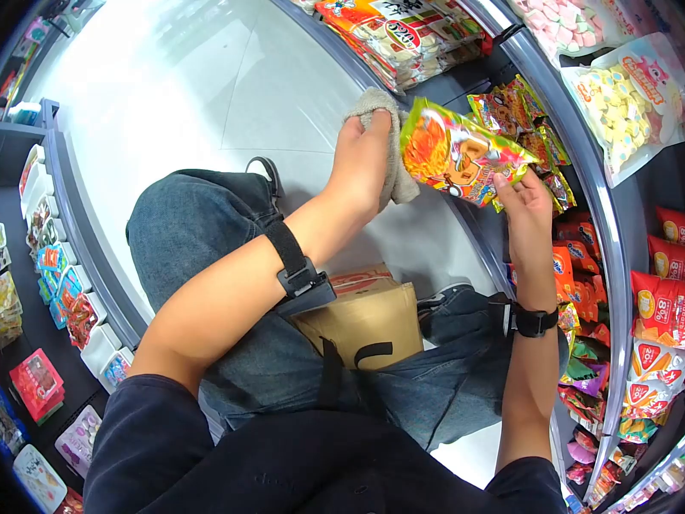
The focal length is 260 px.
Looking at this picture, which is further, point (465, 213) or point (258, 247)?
point (465, 213)

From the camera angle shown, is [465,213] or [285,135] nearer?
[465,213]

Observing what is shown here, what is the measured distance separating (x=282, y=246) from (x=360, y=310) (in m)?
0.308

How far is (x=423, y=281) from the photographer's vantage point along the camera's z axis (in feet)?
2.669

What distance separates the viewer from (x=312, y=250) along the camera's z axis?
24.3cm

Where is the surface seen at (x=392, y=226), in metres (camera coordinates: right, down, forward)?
(0.152, -0.094, 0.783)

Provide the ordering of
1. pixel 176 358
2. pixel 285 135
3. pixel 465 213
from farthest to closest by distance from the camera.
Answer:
pixel 285 135, pixel 465 213, pixel 176 358

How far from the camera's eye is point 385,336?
0.514m

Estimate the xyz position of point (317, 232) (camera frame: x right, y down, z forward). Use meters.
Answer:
(-0.023, -0.022, 0.237)

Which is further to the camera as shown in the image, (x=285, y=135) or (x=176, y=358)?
(x=285, y=135)

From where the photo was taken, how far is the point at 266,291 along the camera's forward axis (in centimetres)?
23.3

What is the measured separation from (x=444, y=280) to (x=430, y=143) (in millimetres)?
668

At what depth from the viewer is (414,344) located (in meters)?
0.520

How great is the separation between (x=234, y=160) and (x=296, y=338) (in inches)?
23.36

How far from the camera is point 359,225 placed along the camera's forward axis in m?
0.259

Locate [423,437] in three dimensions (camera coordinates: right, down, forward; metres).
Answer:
(0.140, 0.320, 0.369)

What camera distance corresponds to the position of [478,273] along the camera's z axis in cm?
83.3

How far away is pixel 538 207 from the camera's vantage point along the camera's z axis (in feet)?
0.776

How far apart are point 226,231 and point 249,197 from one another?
0.209 m

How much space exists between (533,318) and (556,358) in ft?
0.265

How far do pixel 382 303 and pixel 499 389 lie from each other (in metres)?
0.277

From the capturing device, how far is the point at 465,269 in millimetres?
842

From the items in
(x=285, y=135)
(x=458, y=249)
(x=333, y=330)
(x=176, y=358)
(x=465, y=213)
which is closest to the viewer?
(x=176, y=358)
